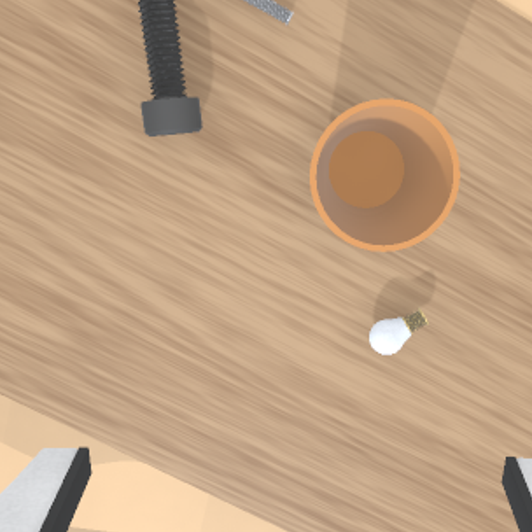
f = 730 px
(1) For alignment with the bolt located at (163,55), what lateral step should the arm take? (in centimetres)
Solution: Left: 7.4 cm.
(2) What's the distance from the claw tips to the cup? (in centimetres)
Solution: Approx. 30.0 cm.
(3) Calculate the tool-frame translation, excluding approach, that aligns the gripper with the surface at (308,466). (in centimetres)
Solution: Right: 0.1 cm; down: 20.4 cm.
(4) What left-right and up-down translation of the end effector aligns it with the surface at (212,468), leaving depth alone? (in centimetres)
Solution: Left: 5.9 cm; down: 20.4 cm.
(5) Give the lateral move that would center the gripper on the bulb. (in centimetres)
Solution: Right: 5.1 cm.
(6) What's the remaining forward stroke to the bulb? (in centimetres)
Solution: Approx. 26.2 cm.
